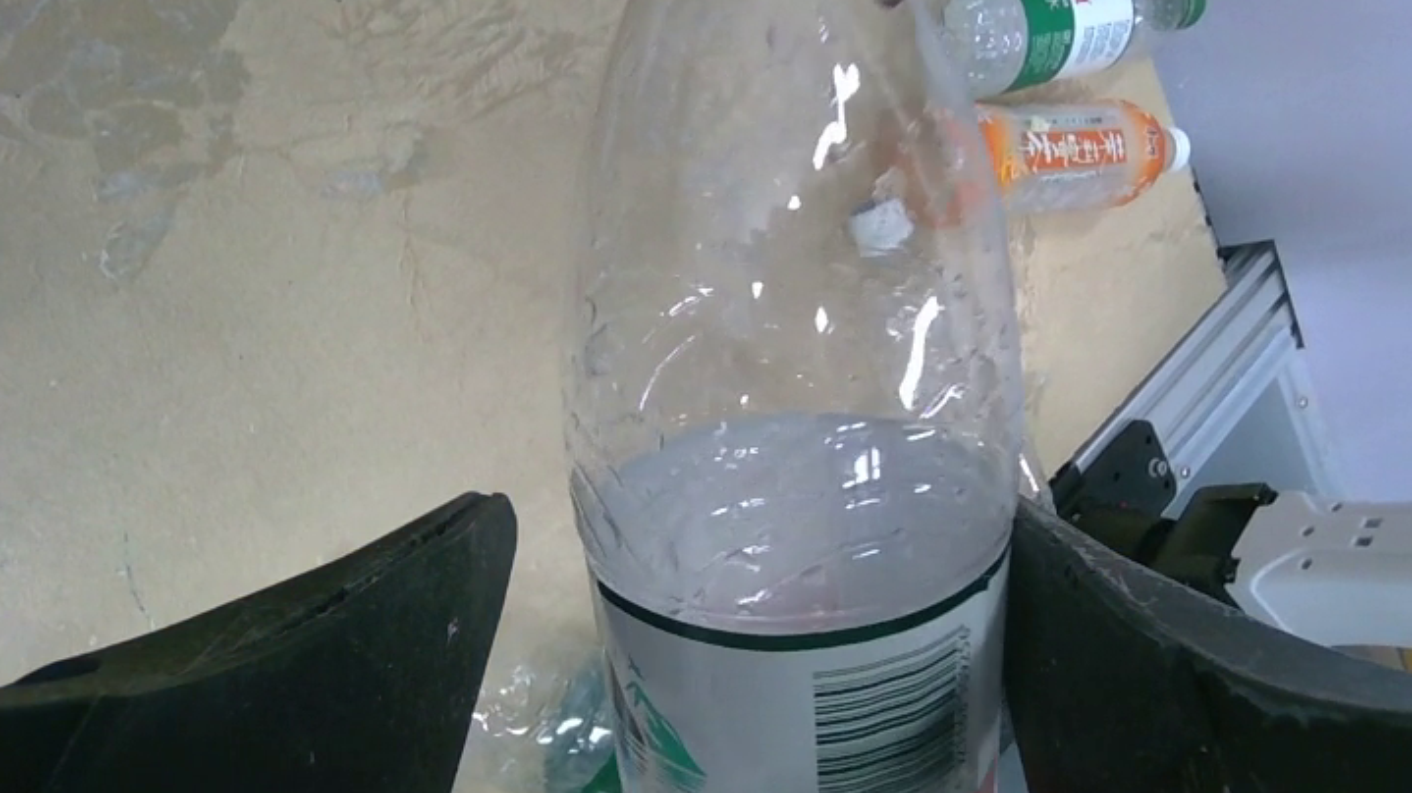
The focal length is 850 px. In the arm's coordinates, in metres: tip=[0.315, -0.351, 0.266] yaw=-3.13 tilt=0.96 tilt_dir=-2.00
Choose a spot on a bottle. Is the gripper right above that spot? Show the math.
Bottle: at (1041, 26)
Spot straight below the gripper: (744, 504)
Gap right in the image ≈ 0.276 m
Gap up in the image ≈ 0.205 m
Image right, in the arm's axes = (cos(yaw), sin(yaw)) = (cos(-3.13), sin(-3.13)) = (-1.000, -0.012)
Image up, in the arm's axes = (-sin(yaw), cos(yaw)) = (0.012, -1.000)
Move = gap right × image right + gap up × image up = 0.276 × (-1.000, -0.012) + 0.205 × (0.012, -1.000) = (-0.274, -0.208) m
Target = tip + move = (0.315, -0.351) + (-0.274, -0.208) = (0.041, -0.559) m
Distance to move = √((-0.274)² + (-0.208)²) = 0.344 m
Lined up (within 0.02 m)? 0.344 ≥ 0.02, so no
